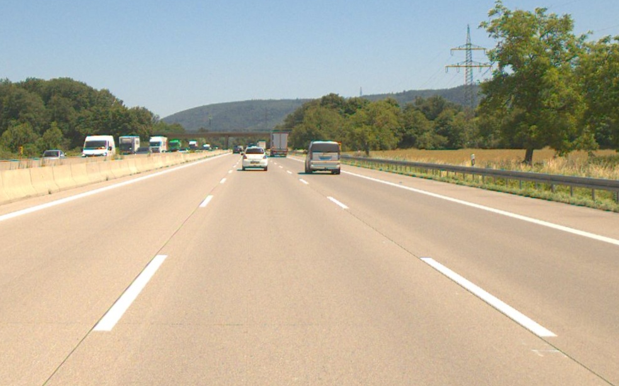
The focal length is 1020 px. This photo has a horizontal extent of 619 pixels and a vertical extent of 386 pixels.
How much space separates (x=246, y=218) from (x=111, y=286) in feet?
35.6

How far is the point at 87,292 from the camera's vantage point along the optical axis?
10.7 metres

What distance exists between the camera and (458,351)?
7.84 m

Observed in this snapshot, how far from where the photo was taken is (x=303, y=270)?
12.7m

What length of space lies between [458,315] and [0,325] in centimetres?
409

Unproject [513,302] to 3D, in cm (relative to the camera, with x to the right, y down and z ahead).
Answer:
(205, 105, 1037)

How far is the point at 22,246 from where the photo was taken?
15.4 metres

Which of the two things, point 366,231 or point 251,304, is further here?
point 366,231

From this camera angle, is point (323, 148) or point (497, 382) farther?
point (323, 148)

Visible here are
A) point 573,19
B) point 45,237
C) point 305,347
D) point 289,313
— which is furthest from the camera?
point 573,19

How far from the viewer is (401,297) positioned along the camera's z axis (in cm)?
1052

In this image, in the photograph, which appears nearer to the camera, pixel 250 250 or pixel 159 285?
pixel 159 285

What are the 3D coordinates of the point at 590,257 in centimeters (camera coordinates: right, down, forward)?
(399, 87, 1468)

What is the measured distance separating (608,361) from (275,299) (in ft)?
12.3

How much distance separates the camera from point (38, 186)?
30.8 meters

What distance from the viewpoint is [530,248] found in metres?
15.9

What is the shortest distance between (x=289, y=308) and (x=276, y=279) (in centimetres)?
214

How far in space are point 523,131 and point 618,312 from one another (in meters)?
64.8

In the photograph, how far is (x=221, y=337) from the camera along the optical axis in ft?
26.7

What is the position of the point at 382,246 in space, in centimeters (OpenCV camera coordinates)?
(113, 79, 1588)

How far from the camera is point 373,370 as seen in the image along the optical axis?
7.13 metres

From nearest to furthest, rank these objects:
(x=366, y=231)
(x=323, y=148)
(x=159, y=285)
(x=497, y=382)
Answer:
(x=497, y=382), (x=159, y=285), (x=366, y=231), (x=323, y=148)

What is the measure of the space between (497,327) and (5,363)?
4148 mm
